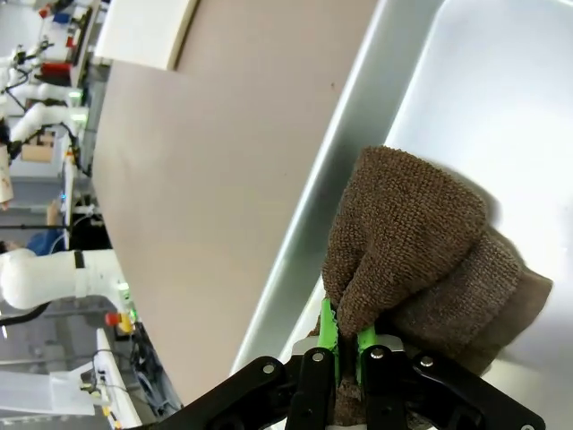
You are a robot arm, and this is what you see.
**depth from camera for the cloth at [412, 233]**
Roughly 4.0 inches

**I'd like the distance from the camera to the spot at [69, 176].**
Roughly 75.2 inches

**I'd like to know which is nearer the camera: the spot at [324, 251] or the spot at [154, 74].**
The spot at [324, 251]

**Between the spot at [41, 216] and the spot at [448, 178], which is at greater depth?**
The spot at [41, 216]

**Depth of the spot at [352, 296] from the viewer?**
Roughly 4.5 inches

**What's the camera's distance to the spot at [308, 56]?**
Roughly 7.4 inches

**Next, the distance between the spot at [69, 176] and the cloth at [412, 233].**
Roughly 93.5 inches

